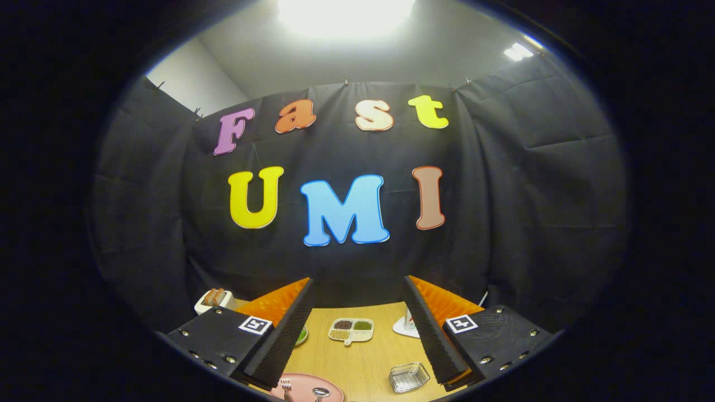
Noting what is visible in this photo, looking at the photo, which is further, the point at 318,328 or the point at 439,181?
the point at 439,181

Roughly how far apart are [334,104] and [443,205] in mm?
757

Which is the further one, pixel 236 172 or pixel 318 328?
pixel 236 172

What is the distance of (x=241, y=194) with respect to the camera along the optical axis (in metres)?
0.706

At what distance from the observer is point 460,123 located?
76.4cm

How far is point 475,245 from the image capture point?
2.365 feet

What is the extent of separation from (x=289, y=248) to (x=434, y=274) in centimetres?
68.3

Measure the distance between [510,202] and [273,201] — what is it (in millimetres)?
1023

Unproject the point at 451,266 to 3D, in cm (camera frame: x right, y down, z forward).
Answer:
(43.5, 32.5, 78.6)

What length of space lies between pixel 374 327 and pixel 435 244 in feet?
1.605

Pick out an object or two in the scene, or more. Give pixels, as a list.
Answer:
- pink plate (301, 381)

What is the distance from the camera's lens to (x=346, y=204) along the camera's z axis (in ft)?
2.452

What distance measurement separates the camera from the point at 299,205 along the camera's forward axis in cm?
73.2

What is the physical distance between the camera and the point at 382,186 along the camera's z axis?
0.761 meters

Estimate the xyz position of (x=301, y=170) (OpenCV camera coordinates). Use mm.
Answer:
(-258, -185, 735)

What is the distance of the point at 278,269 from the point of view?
72.1cm

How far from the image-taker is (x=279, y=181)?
726 mm

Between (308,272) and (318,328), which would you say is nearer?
(318,328)
